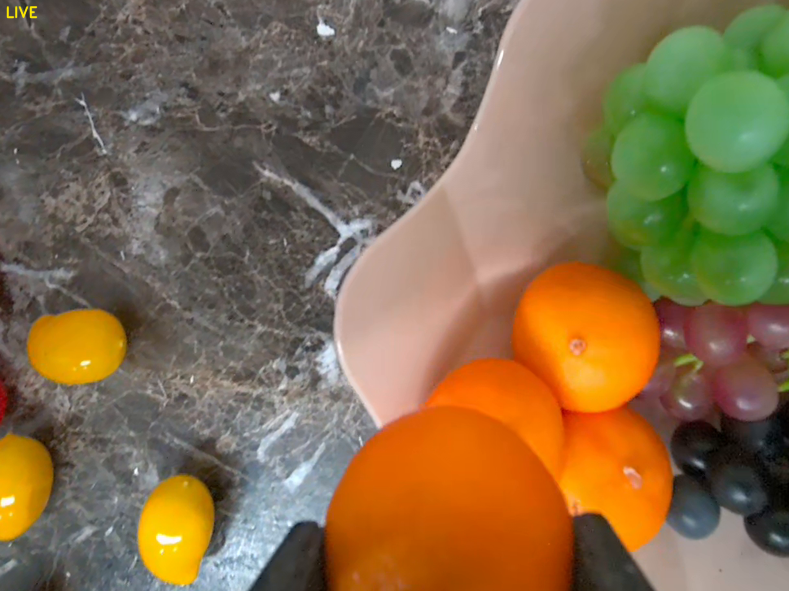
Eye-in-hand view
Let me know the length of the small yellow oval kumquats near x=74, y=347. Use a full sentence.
The overall length of the small yellow oval kumquats near x=74, y=347 works out to 38 millimetres.
